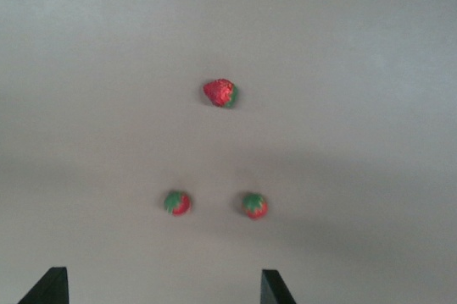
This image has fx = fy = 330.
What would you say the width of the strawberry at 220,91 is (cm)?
3
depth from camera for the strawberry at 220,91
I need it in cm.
36
